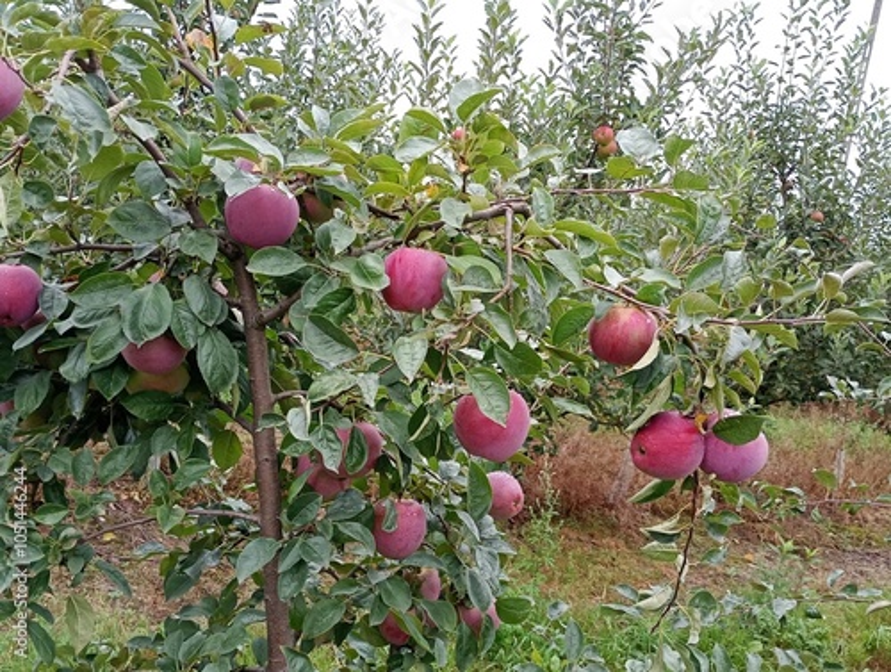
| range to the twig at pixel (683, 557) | 1.44 meters |
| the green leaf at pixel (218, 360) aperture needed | 0.04 meters |
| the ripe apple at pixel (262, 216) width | 0.08 meters |
